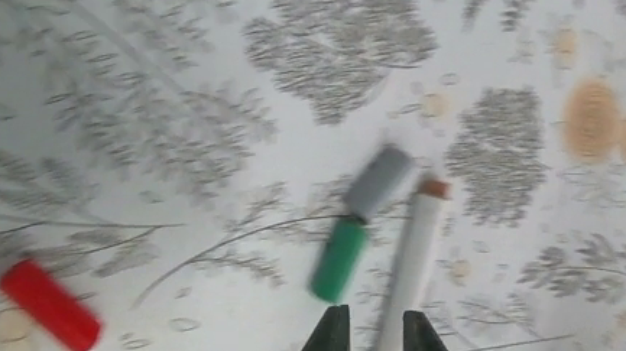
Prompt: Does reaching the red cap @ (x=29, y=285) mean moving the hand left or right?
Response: left

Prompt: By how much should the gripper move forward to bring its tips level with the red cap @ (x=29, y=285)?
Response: ~0.9 in

